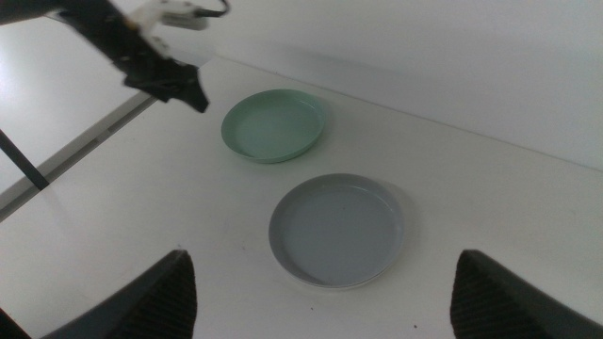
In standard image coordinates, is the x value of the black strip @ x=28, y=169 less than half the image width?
yes
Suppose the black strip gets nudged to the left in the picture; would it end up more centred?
no
